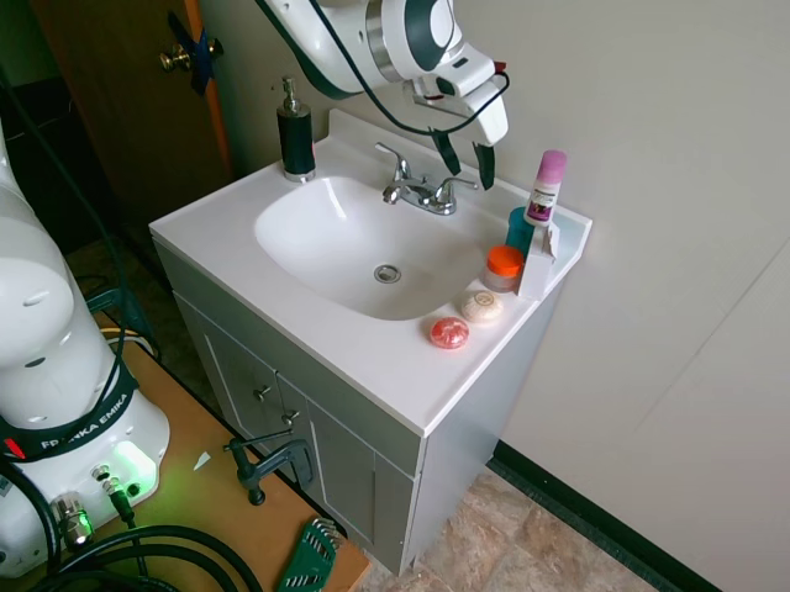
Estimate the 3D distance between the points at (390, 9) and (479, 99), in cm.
16.3
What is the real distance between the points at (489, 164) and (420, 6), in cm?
26.9
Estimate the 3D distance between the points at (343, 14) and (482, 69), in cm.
18.3
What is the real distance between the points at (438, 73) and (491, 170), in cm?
17.7
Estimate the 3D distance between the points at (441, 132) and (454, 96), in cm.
13.6
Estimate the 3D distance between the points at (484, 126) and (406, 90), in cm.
17.8
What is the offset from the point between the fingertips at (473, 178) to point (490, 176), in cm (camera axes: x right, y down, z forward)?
1.9, 1.0, -4.9
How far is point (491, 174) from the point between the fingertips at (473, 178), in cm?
5.5
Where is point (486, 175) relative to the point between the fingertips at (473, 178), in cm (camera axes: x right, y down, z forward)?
1.2, 1.0, -5.6
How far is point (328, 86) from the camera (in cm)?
59.9
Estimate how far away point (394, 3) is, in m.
0.522
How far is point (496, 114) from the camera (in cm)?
64.3
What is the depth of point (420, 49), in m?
0.535
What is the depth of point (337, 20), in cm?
55.8
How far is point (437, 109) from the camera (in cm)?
71.6
